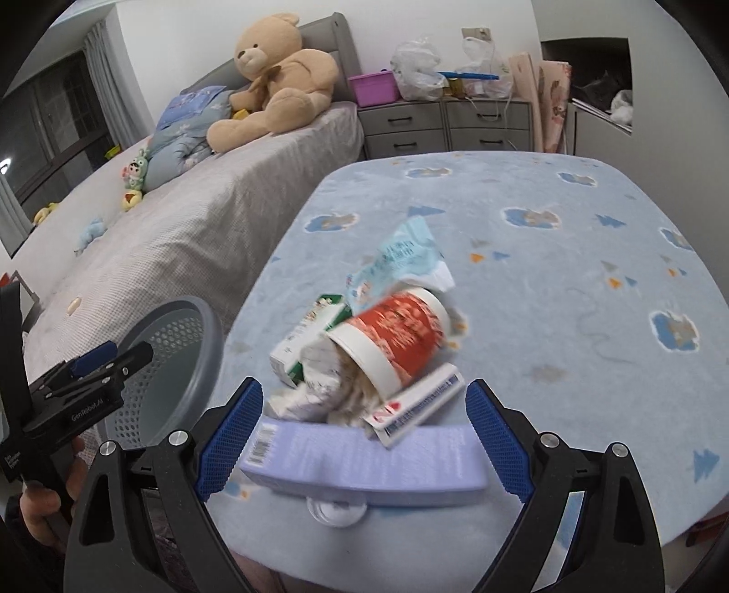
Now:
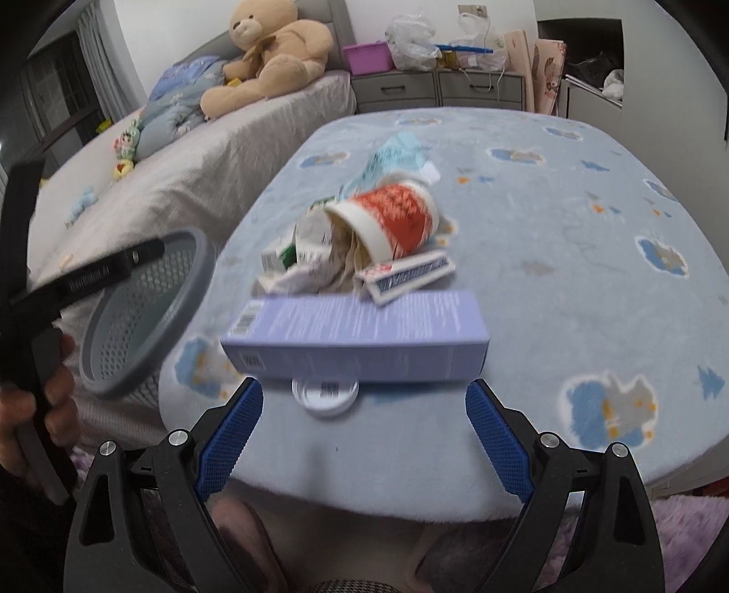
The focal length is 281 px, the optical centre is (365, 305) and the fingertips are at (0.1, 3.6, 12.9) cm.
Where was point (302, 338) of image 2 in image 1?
[315, 476]
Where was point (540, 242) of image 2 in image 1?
[553, 339]
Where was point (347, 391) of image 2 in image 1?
[356, 508]
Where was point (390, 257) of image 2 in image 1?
[398, 388]
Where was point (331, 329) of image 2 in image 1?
[342, 469]
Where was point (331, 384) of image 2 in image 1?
[342, 502]
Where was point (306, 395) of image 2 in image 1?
[319, 509]
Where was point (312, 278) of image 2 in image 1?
[322, 407]
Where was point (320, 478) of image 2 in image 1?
[333, 572]
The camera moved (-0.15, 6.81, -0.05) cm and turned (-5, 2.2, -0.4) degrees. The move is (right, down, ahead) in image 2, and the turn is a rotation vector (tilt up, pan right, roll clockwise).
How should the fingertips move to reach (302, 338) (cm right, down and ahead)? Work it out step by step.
In image 1: (315, 476)
Lens distortion: too large to triangulate
Estimated depth ≈ 14.4 cm
Right of the camera = (x - centre x) · depth / focal length = (302 - 365) · 14.4 / 281 = -3.2 cm
Down from the camera = (y - centre y) · depth / focal length = (338 - 305) · 14.4 / 281 = 1.7 cm
From the fingertips = (right, down, depth) - fingertips = (-3.2, 1.7, 14.4) - (0.1, 3.6, 12.9) = (-3.3, -1.9, 1.5) cm
Between the fingers? no
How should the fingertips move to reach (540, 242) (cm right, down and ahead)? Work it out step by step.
In image 1: (553, 339)
Lens distortion: too large to triangulate
Estimated depth ≈ 20.9 cm
Right of the camera ≈ 15.6 cm
Down from the camera ≈ -5.6 cm
From the fingertips = (right, down, depth) - fingertips = (15.6, -5.6, 20.9) - (0.1, 3.6, 12.9) = (15.5, -9.2, 8.0) cm
Between the fingers? no
